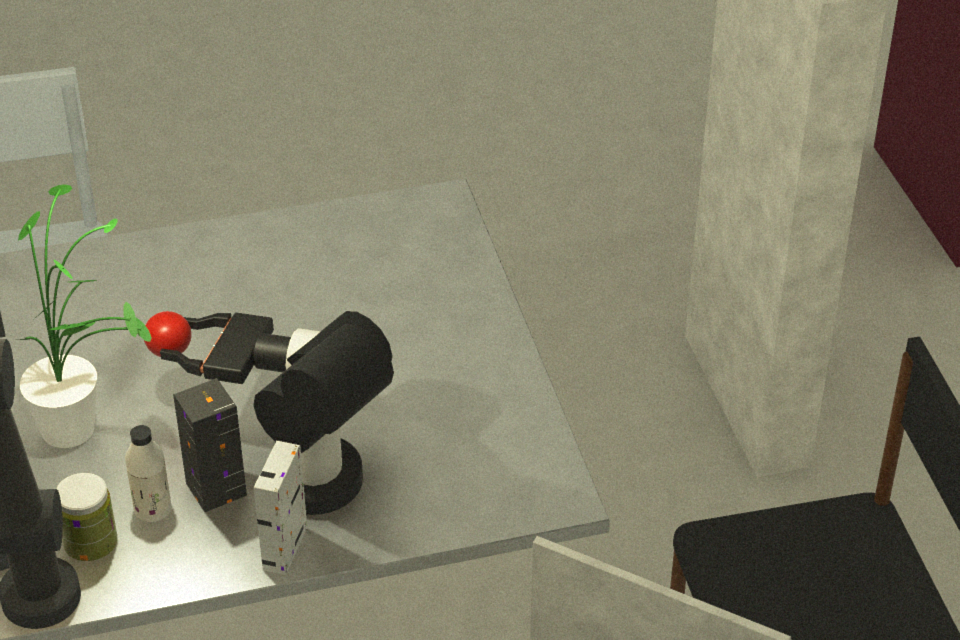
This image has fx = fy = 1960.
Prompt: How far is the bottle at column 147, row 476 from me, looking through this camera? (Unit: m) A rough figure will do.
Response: 2.8

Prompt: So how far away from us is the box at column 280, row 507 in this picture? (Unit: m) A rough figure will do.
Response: 2.7

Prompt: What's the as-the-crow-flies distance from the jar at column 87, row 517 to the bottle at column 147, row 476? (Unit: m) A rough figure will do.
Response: 0.1

